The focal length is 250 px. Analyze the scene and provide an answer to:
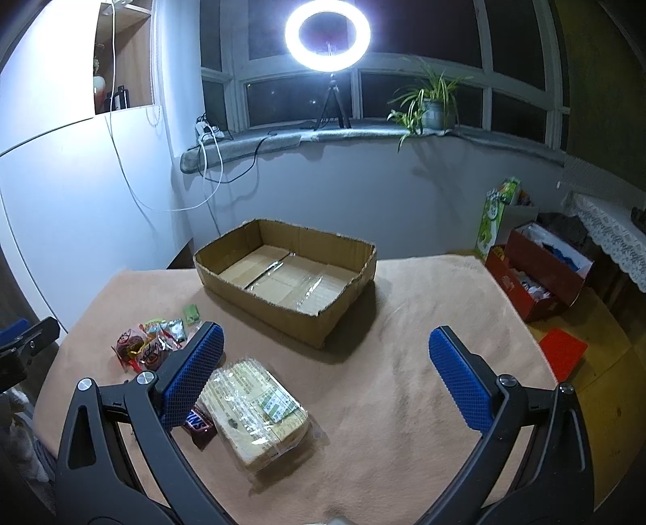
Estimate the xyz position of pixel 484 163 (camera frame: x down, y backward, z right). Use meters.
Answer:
(-0.313, -0.684, 0.546)

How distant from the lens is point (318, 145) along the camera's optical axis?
69.0 cm

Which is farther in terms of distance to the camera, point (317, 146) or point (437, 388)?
point (317, 146)

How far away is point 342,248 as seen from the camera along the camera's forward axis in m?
0.398

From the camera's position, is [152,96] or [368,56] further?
[368,56]

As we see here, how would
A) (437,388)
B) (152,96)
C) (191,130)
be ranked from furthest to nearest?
(191,130) → (152,96) → (437,388)

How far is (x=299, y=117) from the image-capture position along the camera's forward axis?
4.353ft

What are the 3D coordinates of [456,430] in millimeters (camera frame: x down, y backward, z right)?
(174, -175, 130)

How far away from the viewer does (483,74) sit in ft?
3.373

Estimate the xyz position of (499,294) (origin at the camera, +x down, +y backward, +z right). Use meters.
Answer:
(0.063, -0.321, 0.276)

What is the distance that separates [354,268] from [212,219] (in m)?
0.636

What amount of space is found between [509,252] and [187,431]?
0.888 metres

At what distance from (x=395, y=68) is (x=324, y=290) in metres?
1.406

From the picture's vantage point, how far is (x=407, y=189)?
0.754m

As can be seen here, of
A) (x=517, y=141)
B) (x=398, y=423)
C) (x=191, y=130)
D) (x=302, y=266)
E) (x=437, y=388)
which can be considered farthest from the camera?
(x=517, y=141)

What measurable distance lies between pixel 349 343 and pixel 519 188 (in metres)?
0.816

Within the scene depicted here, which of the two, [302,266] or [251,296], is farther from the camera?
[302,266]

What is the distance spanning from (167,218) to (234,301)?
0.563 meters

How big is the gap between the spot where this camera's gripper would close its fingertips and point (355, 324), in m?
0.200

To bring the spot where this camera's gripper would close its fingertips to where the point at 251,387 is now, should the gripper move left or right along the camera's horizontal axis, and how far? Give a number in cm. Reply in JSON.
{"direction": "left", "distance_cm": 7.1}

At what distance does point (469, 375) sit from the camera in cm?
6.9

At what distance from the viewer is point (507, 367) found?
21.8 cm

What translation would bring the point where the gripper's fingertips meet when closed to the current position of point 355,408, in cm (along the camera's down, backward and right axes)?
(12.0, -8.9, 3.0)

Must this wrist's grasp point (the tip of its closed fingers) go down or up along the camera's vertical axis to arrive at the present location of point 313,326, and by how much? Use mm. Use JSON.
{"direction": "down", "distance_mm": 40}

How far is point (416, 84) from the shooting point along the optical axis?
1.163 meters

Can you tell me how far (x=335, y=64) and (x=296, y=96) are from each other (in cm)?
75.9

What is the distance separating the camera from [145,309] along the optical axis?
34.7 centimetres
